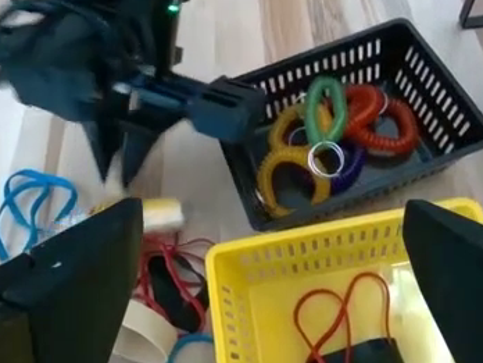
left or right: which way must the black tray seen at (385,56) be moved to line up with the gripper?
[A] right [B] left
[B] left
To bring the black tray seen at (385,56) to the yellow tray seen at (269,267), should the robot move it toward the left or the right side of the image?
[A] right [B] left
[B] left
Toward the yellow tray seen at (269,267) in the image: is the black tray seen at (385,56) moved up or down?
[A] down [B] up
[A] down
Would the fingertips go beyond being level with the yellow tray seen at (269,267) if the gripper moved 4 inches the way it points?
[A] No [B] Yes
[A] No
